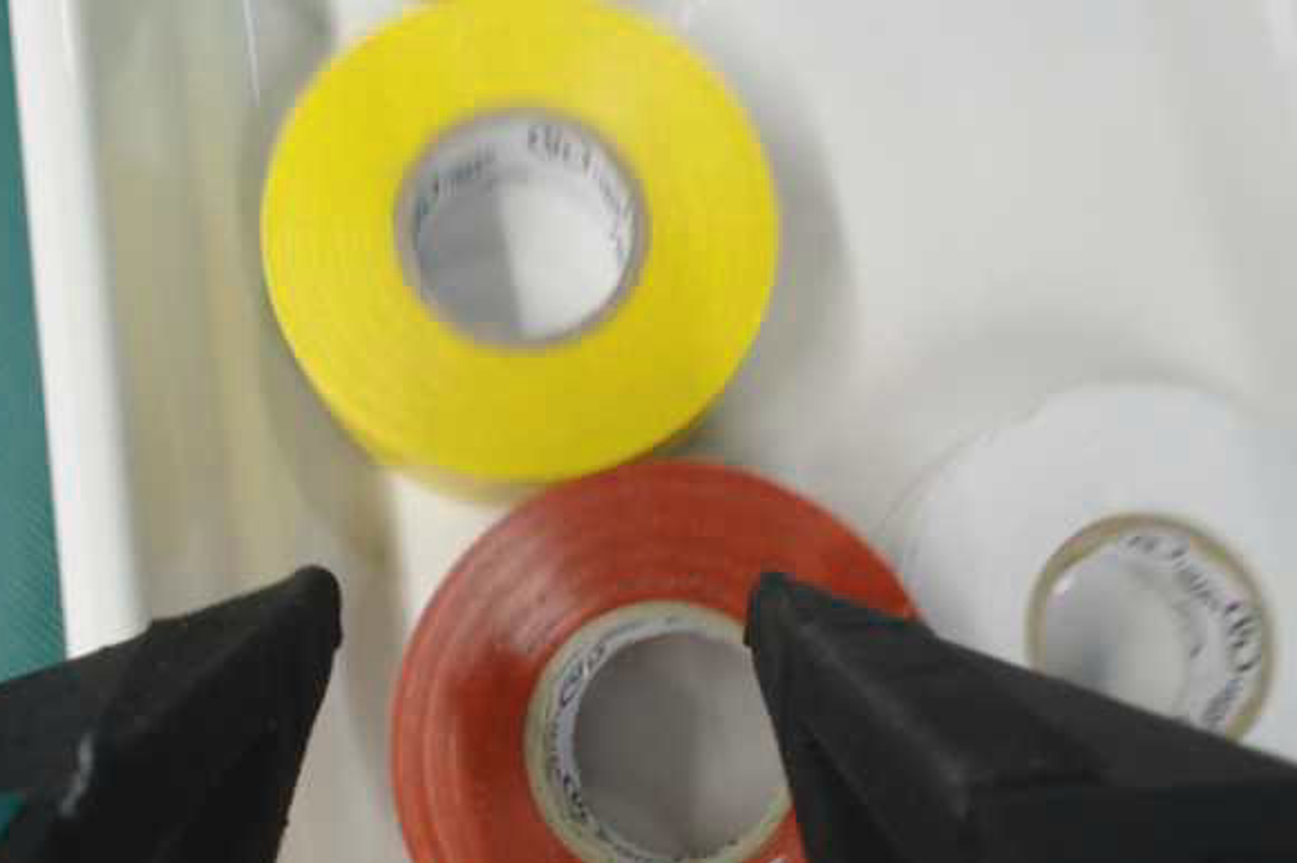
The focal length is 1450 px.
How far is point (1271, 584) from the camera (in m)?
0.211
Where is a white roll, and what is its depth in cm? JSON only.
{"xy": [1105, 546], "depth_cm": 21.2}
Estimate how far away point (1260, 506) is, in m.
0.212
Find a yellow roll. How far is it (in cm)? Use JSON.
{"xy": [584, 88], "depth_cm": 21.5}
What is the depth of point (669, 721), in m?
0.216
